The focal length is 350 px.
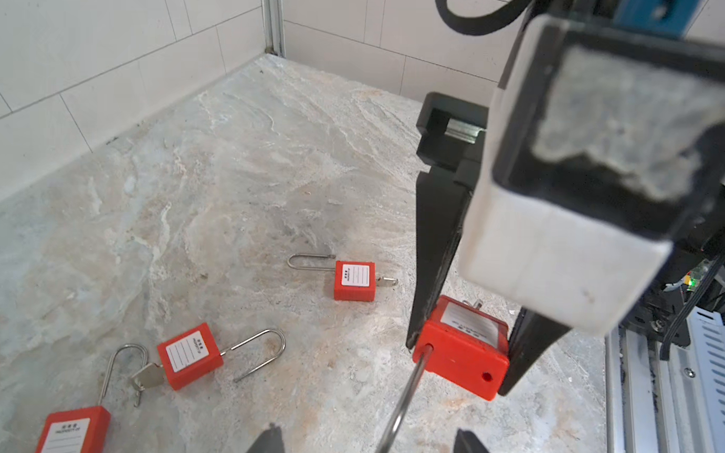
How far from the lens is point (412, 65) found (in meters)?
0.759

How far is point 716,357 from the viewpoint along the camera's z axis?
378 mm

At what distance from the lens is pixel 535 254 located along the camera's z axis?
6.3 cm

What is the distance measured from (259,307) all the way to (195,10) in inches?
21.66

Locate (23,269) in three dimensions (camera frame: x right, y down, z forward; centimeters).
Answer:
(-37.2, 4.4, 38.7)

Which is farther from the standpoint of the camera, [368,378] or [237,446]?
[368,378]

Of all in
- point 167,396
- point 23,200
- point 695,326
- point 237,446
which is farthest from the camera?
point 23,200

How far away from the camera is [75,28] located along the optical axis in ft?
1.614

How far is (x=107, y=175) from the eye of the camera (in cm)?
49.8

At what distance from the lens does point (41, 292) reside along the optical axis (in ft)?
1.210

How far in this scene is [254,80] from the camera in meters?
0.720

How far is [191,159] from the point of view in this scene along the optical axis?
1.764ft

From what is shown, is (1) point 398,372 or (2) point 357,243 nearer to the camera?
(1) point 398,372

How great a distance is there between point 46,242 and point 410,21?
0.676 metres

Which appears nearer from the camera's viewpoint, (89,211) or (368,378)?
(368,378)

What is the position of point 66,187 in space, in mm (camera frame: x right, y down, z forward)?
(-394, -48, 475)

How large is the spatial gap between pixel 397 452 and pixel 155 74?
0.655 m

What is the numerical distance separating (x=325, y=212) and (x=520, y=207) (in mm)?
431

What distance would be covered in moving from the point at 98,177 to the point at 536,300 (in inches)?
23.23

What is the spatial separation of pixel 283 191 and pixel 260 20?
1.594 ft

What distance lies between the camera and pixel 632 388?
348mm

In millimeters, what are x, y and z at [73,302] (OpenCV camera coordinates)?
(-300, 74, 365)

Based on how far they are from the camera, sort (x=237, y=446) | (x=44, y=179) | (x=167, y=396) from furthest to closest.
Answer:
(x=44, y=179), (x=167, y=396), (x=237, y=446)
